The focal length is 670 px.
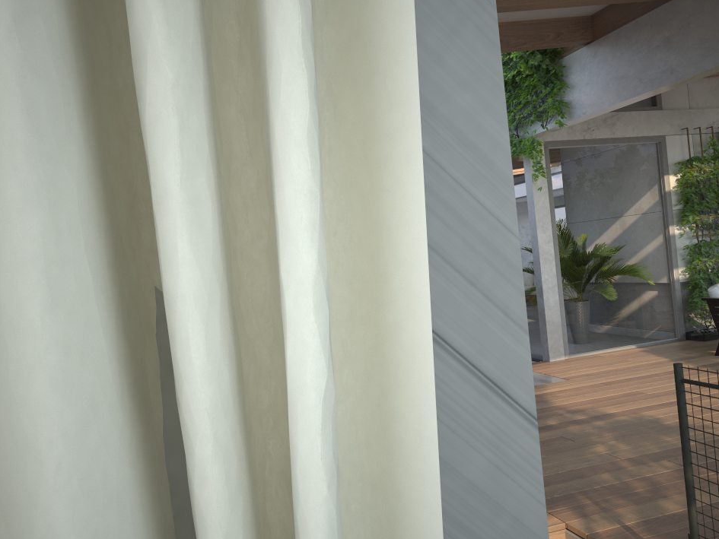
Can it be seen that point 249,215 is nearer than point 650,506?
Yes

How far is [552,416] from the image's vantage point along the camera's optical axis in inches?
221

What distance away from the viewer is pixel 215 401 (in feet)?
1.77

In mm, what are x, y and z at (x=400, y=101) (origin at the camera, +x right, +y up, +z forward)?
(37, 151, 603)

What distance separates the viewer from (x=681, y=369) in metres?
2.73

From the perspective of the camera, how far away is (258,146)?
0.63 m

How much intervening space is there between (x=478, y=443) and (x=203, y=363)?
38 centimetres

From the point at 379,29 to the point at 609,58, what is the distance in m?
6.70

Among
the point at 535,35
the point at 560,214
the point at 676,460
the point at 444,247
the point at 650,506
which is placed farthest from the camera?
the point at 560,214

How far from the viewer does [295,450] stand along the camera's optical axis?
56cm

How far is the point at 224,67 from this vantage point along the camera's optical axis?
630 mm

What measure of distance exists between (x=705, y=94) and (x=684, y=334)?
3.19 m

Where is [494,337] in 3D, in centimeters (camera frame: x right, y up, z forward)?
(16, -8, 78)

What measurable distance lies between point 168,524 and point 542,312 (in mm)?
7901

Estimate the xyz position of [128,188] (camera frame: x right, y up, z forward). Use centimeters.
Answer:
(-22, 8, 65)

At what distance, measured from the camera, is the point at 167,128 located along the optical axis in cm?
52

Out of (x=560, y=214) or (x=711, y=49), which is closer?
(x=711, y=49)

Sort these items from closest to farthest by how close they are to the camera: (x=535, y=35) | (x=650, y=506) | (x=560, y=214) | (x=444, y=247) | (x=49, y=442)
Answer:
1. (x=49, y=442)
2. (x=444, y=247)
3. (x=650, y=506)
4. (x=535, y=35)
5. (x=560, y=214)

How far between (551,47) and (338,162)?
6.79 meters

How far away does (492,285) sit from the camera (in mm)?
783

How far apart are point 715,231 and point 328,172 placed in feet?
30.8

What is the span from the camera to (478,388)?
775 mm

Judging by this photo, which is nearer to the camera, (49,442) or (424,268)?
(49,442)
